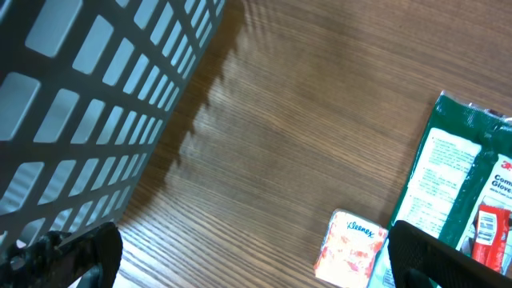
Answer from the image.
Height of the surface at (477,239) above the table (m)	0.02
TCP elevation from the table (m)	0.21
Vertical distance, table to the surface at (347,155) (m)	0.00
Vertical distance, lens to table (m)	0.30
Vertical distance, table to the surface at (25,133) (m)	0.19
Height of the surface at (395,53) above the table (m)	0.00
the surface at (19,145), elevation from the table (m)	0.19
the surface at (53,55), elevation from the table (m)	0.20
